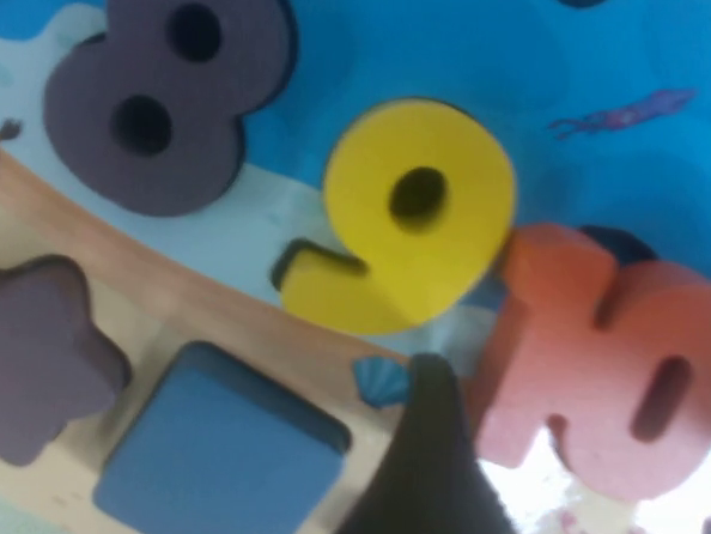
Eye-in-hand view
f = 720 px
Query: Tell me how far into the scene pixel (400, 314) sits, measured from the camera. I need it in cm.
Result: 10.9 cm.
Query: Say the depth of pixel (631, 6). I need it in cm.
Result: 10.4 cm.
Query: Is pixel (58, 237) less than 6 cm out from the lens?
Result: No.
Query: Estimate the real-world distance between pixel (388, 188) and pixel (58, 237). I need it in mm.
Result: 52 mm.
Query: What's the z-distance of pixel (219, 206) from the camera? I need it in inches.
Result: 4.3 in.
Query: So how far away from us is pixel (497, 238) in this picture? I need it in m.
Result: 0.106 m.
